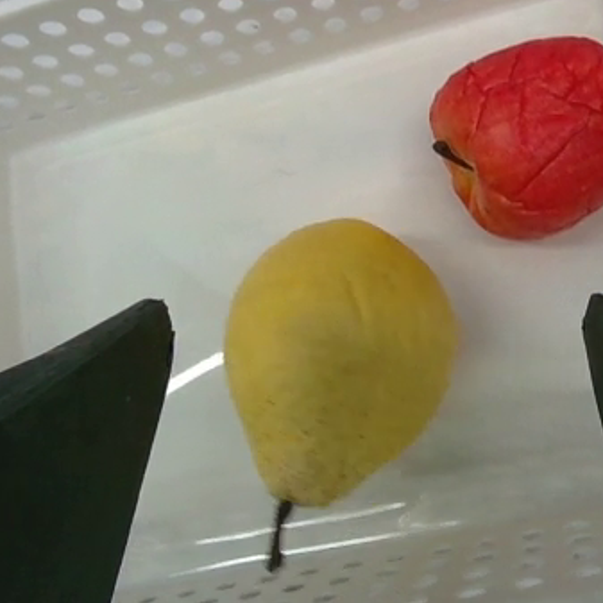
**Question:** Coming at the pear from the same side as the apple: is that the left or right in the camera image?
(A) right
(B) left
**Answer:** A

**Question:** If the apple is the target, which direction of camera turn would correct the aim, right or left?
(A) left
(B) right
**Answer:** B

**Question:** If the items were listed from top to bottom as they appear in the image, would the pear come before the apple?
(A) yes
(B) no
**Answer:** B

